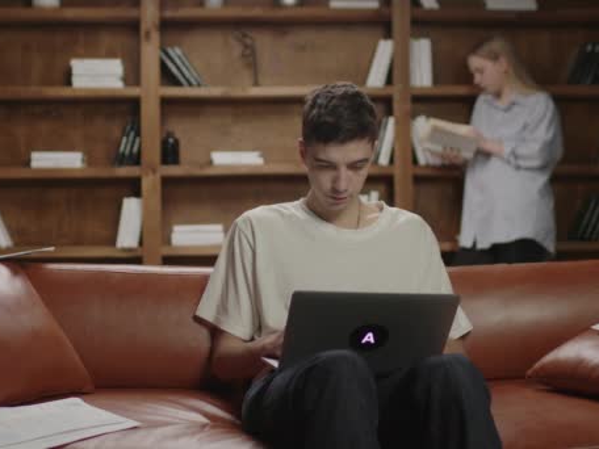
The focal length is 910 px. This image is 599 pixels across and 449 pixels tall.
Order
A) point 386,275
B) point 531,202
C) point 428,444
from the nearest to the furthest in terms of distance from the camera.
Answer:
point 428,444 → point 386,275 → point 531,202

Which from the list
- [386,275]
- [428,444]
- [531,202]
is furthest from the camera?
[531,202]

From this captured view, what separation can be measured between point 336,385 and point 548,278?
104 centimetres

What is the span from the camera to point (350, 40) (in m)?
4.72

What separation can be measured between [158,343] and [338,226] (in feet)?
1.73

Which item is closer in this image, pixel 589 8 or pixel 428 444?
pixel 428 444

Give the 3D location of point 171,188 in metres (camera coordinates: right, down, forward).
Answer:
(-0.65, -0.18, 4.68)

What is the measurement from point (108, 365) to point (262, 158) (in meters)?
2.46

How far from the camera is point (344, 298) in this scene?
5.07ft

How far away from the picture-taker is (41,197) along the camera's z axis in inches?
184

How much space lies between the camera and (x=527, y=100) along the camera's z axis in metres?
4.24

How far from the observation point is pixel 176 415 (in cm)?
190

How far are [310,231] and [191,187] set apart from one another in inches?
110

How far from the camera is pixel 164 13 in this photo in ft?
14.5

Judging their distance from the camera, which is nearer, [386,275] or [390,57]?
[386,275]

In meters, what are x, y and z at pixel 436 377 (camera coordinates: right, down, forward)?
(0.23, 0.26, 1.54)

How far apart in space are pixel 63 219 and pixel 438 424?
3493 mm

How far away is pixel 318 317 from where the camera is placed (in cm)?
157

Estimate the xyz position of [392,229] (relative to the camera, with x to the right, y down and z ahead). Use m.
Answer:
(0.21, 0.01, 2.02)

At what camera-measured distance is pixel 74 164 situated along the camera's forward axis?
4.42m

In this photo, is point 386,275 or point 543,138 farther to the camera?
point 543,138

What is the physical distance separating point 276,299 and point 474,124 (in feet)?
8.91

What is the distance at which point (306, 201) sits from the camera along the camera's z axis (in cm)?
205
